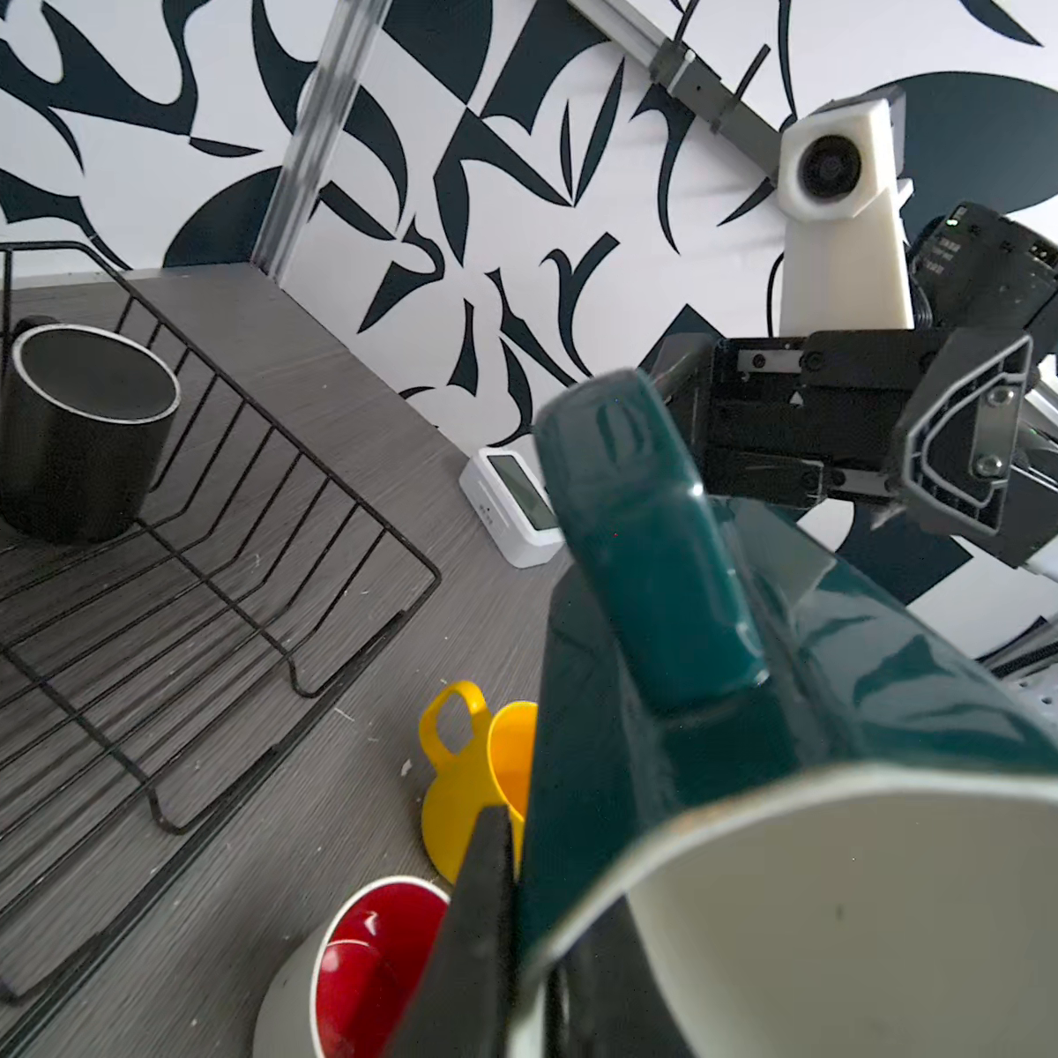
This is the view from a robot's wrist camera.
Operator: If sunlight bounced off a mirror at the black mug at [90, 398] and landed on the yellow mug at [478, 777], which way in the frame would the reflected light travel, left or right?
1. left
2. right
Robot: 2
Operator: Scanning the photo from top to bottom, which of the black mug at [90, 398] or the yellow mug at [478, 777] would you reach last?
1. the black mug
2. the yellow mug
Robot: 2
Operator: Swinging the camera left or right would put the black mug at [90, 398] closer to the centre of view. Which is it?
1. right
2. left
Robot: 2
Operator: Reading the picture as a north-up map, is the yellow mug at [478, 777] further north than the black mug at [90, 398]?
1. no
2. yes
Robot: 1
